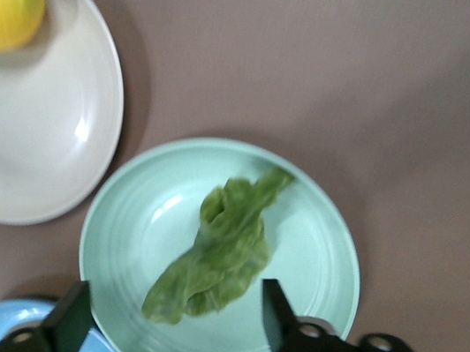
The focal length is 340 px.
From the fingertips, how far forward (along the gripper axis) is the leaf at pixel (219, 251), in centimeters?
around 7.4 cm

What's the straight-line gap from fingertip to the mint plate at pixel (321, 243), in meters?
around 0.130 m

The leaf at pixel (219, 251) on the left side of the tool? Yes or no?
no

